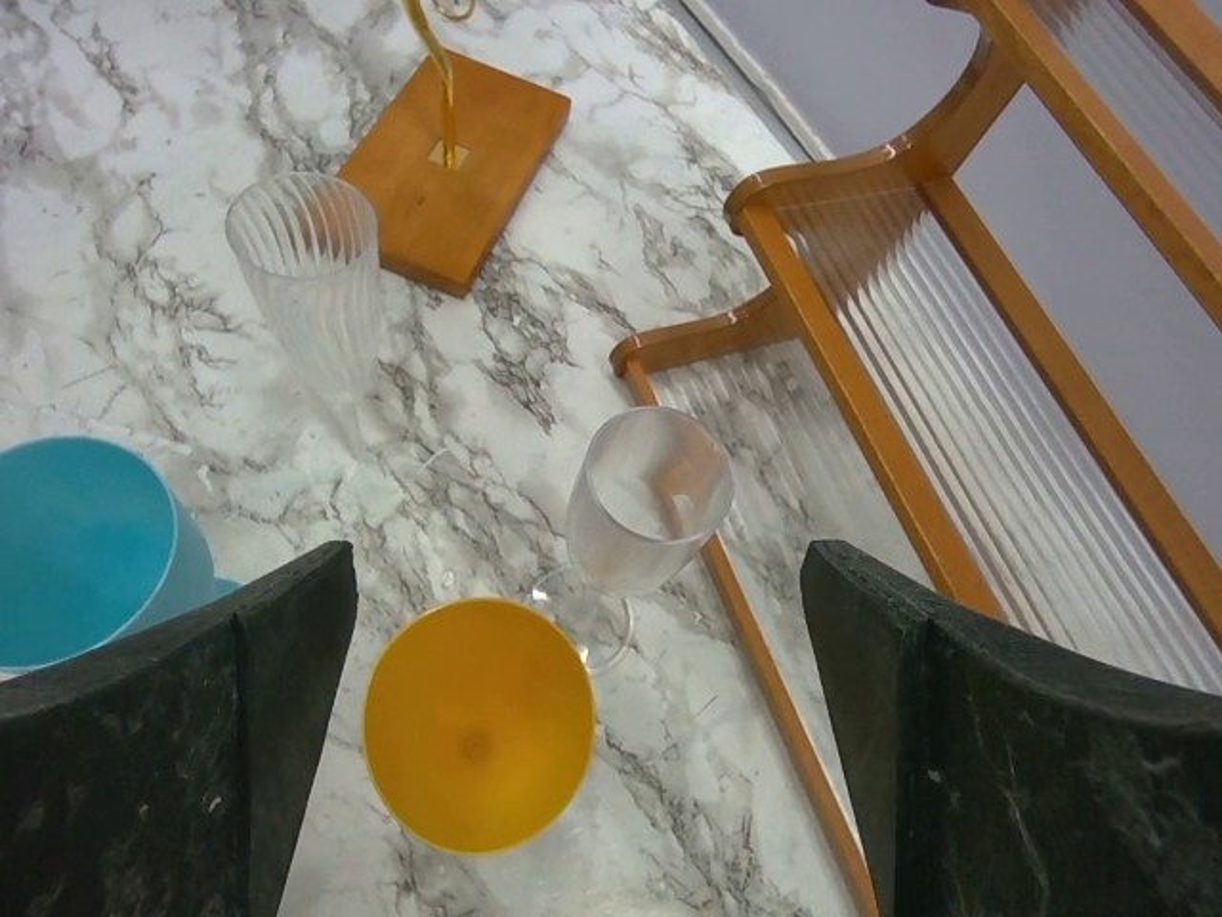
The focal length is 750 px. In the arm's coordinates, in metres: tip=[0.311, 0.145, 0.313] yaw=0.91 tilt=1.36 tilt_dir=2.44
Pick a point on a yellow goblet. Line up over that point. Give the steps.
Yellow goblet: pixel (482, 696)
Where the gripper would land: (500, 722)
Gap right in the picture ≈ -0.009 m
Gap up in the picture ≈ 0.010 m
Picture right, in the arm's axes = (cos(yaw), sin(yaw)) = (cos(0.91), sin(0.91)) = (0.614, 0.790)
Picture up, in the arm's axes = (-sin(yaw), cos(yaw)) = (-0.790, 0.614)
Move = gap right × picture right + gap up × picture up = -0.009 × (0.614, 0.790) + 0.010 × (-0.790, 0.614) = (-0.013, -0.001) m
New position = tip + move = (0.311, 0.145) + (-0.013, -0.001) = (0.298, 0.144) m
Distance to move = √((-0.013)² + (-0.001)²) = 0.013 m
Already lined up (within 0.02 m)? 0.013 < 0.02, so yes
